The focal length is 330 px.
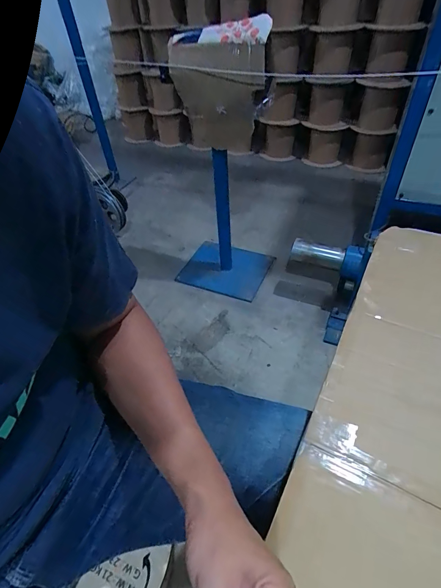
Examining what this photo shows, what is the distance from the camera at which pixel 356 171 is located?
2.516m

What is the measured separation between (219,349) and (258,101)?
100.2 cm

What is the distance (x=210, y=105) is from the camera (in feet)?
3.781

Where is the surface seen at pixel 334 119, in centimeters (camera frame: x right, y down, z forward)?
(80.5, -122.7, 231.5)

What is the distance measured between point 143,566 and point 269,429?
0.240 metres

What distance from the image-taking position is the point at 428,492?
0.405 metres

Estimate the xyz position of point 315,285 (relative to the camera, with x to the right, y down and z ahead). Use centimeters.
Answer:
(48.8, -4.2, 168.6)

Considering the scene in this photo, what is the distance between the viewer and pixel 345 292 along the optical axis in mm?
1582

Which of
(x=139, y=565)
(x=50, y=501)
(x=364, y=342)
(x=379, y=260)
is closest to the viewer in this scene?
(x=50, y=501)

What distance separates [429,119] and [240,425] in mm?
1280

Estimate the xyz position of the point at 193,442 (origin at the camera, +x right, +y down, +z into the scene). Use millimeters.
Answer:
(-27, 148, 328)

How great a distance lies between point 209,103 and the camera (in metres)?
1.145

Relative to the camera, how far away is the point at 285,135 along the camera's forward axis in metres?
2.588

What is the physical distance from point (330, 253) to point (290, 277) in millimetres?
329

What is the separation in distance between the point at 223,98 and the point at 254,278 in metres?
0.900

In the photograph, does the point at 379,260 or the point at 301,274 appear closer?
the point at 379,260

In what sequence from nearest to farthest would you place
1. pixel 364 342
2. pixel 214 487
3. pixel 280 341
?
pixel 214 487, pixel 364 342, pixel 280 341

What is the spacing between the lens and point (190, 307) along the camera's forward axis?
1677mm

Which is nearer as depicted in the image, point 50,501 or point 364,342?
point 50,501

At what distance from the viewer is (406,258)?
738 millimetres

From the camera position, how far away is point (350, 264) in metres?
1.468

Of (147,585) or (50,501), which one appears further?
(147,585)

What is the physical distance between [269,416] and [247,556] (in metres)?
0.248
